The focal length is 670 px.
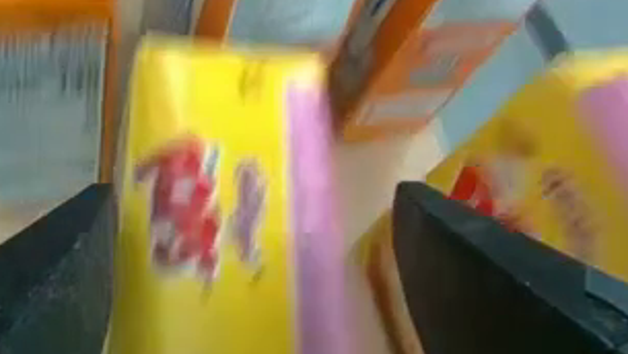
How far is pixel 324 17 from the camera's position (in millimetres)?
180

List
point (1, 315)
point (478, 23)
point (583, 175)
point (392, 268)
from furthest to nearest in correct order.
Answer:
point (392, 268), point (478, 23), point (583, 175), point (1, 315)

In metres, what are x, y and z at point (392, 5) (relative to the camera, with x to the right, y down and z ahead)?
(0.024, -0.054, 0.211)

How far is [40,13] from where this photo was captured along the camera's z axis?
5.29 inches

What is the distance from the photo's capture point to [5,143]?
7.09 inches

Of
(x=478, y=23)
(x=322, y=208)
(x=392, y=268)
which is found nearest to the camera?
(x=322, y=208)

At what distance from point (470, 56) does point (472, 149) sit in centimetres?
6.0

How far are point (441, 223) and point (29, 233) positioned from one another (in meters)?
0.054

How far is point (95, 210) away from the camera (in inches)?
3.61

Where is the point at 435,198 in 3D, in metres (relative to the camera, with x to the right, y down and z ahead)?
(0.017, 0.003, 0.101)

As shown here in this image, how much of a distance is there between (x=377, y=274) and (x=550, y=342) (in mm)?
174

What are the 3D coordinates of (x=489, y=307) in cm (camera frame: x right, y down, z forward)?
(2.0, 1.5, 8.3)

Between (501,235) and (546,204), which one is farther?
(546,204)

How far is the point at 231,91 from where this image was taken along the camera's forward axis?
0.120 metres

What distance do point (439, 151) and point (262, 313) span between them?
0.658ft

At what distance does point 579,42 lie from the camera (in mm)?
1816

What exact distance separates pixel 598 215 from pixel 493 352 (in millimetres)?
81

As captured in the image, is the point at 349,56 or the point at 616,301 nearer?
the point at 616,301

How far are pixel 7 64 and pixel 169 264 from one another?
77mm

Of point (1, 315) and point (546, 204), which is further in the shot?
point (546, 204)

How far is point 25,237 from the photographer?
81mm

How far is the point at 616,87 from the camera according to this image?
0.151 meters

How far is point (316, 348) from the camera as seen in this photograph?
10.5 cm
